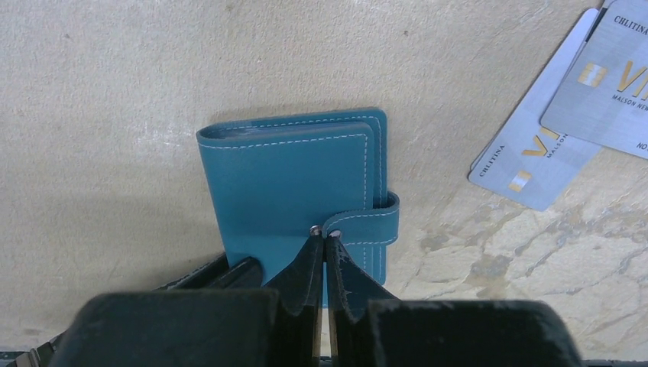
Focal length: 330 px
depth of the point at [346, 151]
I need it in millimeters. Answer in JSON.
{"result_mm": 138}

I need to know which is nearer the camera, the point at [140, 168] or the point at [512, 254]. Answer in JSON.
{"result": "point at [140, 168]"}

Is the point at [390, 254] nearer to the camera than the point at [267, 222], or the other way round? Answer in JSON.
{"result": "point at [267, 222]"}

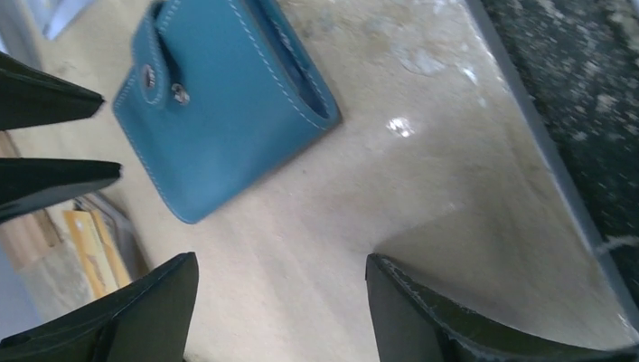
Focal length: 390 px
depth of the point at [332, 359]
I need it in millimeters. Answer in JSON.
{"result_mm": 184}

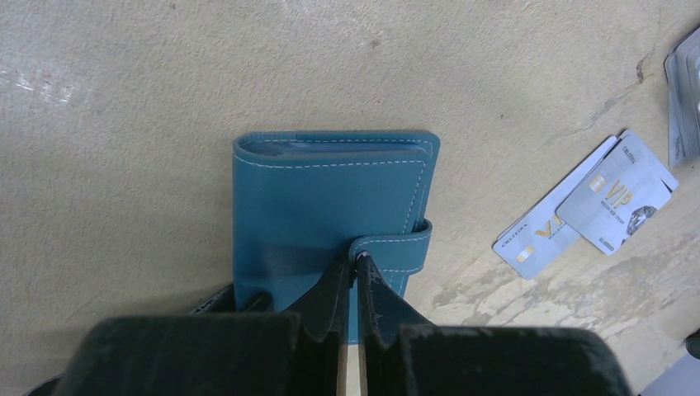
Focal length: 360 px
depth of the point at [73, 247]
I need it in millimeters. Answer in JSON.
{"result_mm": 124}

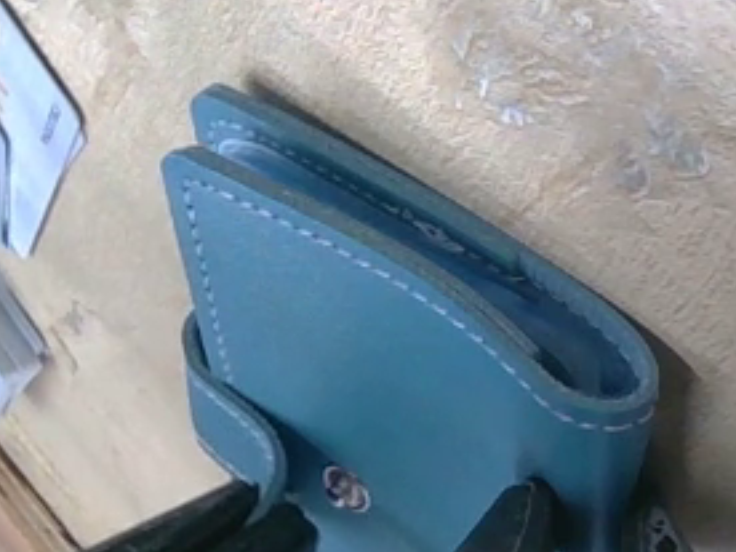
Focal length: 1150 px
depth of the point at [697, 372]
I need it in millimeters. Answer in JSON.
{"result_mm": 125}

